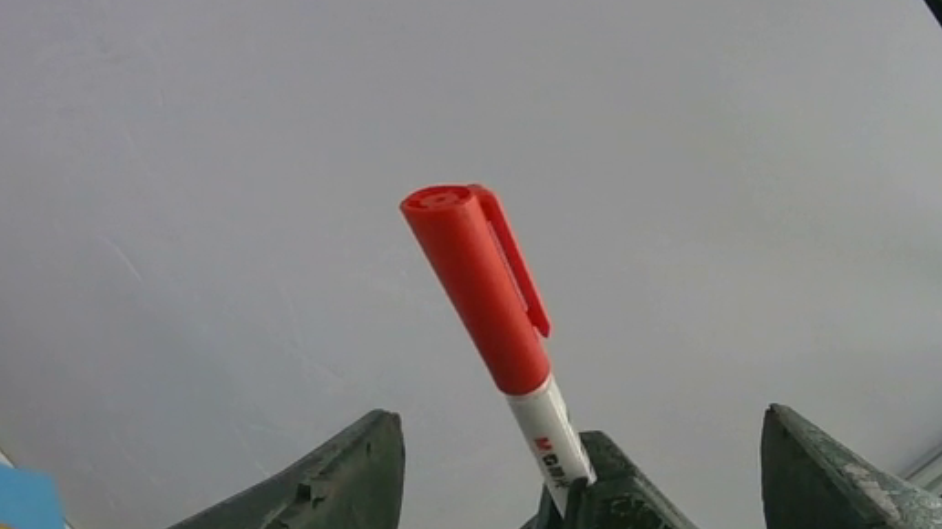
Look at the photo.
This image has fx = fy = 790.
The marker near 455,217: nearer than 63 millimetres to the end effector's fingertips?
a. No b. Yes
b
